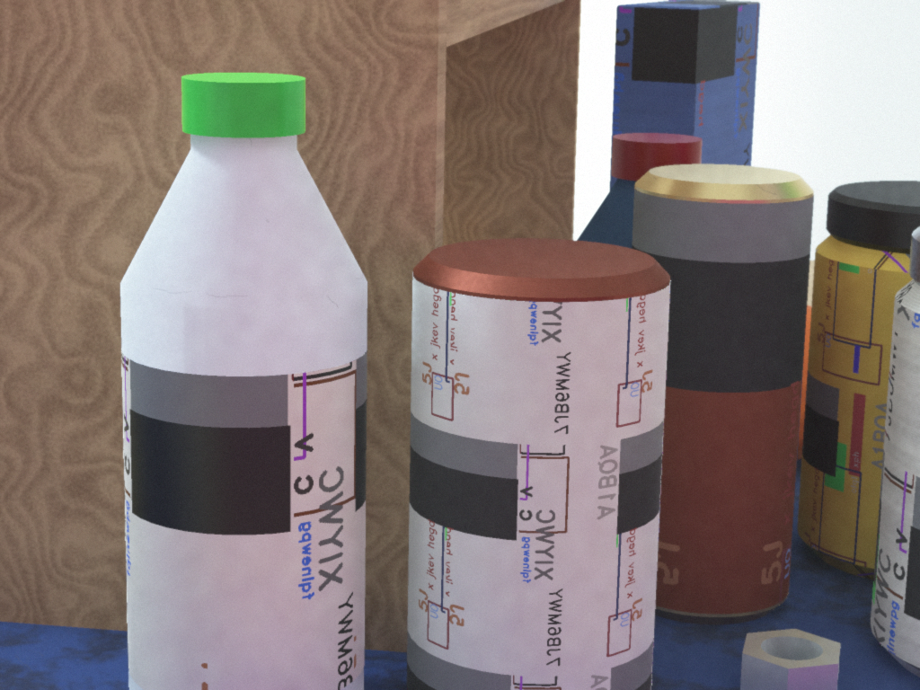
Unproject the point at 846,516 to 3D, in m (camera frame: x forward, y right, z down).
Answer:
(0.587, 0.125, 0.055)

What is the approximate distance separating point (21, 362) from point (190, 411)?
109 mm

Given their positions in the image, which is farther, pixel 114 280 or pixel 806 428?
pixel 806 428

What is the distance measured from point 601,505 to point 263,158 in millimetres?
119

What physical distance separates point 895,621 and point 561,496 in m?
0.125

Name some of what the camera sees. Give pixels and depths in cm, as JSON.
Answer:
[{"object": "can", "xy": [535, 465], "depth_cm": 44.4}]

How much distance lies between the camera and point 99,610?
1.757 feet

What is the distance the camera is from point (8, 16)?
50.0 centimetres

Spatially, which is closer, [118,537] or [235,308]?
[235,308]

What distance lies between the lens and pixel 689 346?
0.529 m

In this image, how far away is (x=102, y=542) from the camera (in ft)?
1.740

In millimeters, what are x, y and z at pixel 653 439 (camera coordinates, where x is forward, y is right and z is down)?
(460, 49, 24)

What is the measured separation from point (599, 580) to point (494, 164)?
0.525 meters

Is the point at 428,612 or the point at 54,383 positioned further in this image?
the point at 54,383

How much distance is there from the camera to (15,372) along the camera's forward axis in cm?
52.3

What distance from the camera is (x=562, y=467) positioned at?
44.4 centimetres

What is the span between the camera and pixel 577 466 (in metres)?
0.445

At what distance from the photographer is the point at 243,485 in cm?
43.5
